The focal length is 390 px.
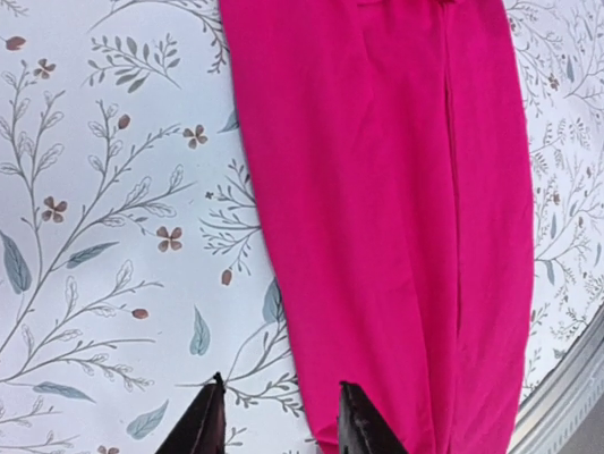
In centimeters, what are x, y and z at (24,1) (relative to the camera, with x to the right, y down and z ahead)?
(-15.5, -12.5, 15.1)

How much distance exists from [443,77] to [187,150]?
0.18 m

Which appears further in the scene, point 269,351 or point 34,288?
point 269,351

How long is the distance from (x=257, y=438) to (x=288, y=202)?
0.14 m

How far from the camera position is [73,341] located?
17.0cm

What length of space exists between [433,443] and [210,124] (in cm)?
26.6

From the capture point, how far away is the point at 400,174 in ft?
0.76

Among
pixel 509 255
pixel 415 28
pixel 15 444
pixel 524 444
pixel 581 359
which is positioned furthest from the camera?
pixel 581 359

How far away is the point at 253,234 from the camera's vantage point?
20.4 centimetres

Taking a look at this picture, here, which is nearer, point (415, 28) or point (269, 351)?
point (269, 351)

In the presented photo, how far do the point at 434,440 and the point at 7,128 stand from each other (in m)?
0.34

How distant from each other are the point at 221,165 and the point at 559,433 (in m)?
0.45

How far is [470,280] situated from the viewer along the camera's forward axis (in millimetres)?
259

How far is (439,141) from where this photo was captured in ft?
0.77

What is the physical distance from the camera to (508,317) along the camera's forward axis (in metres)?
0.28

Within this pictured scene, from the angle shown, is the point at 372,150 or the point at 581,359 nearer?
the point at 372,150

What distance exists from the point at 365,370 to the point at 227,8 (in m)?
0.23

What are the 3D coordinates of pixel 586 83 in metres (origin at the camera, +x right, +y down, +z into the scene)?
(0.328, -0.156, 0.339)

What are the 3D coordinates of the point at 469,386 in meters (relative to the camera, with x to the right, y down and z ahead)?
(0.130, 0.124, 0.264)

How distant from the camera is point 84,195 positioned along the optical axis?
0.563 ft

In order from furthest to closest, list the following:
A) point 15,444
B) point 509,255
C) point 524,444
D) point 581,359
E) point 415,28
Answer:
point 581,359 → point 524,444 → point 509,255 → point 415,28 → point 15,444

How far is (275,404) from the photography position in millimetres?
211

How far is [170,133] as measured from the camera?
187 millimetres
